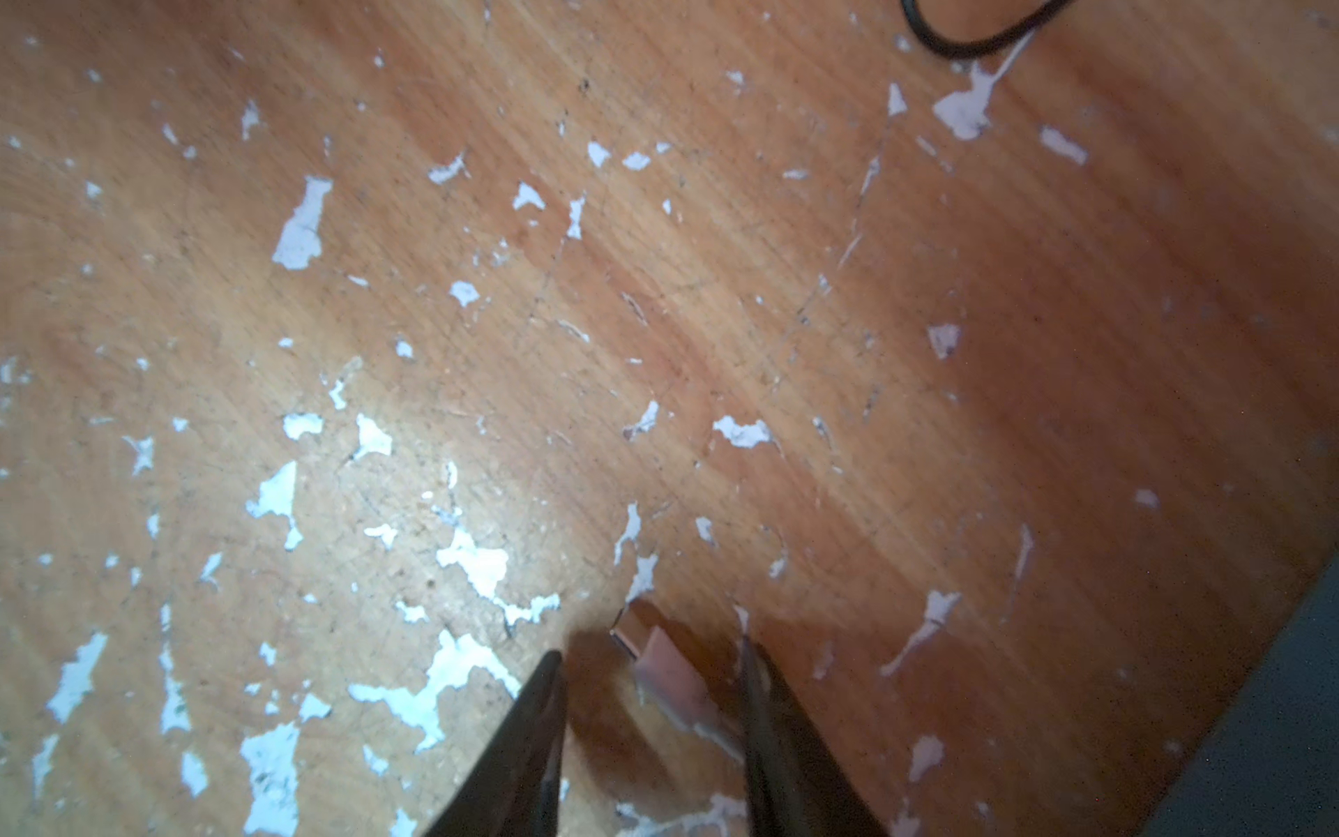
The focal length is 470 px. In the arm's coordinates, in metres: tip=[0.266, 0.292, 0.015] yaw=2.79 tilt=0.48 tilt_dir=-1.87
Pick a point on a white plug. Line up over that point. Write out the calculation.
White plug: at (664, 667)
Going straight down, the gripper lands at: (658, 666)
Gap right in the image ≈ 0.001 m
Gap up in the image ≈ -0.001 m
Image right, in the arm's axes = (cos(yaw), sin(yaw)) = (cos(2.79), sin(2.79)) = (-0.939, 0.344)
Image up, in the arm's axes = (-sin(yaw), cos(yaw)) = (-0.344, -0.939)
Move = gap right × image right + gap up × image up = 0.001 × (-0.939, 0.344) + (-0.001) × (-0.344, -0.939) = (-0.001, 0.001) m
Goal = tip + move = (0.266, 0.292) + (-0.001, 0.001) = (0.265, 0.293) m
Distance to move = √((-0.001)² + 0.001²) = 0.001 m
Lined up already (within 0.02 m)? 0.001 < 0.02, so yes
